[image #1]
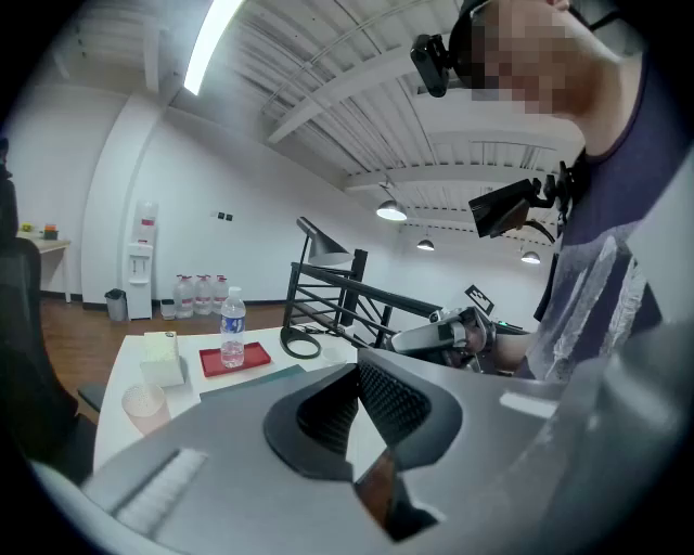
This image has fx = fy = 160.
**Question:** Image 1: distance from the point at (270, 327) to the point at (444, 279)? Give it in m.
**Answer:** approx. 4.25 m

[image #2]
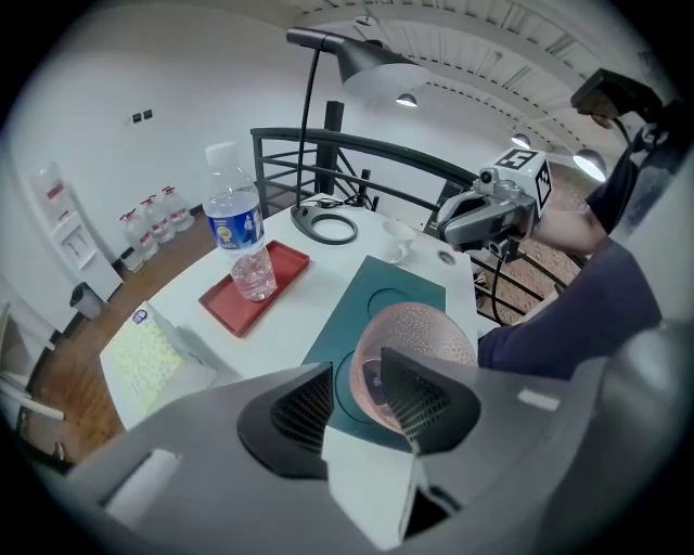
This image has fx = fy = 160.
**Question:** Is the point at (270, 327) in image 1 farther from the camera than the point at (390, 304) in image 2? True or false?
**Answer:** true

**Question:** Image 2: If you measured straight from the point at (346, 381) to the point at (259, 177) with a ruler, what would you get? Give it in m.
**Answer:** approx. 1.54 m

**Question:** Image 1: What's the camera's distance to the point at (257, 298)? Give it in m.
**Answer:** approx. 2.59 m

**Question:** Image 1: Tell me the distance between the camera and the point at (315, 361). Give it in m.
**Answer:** approx. 0.53 m

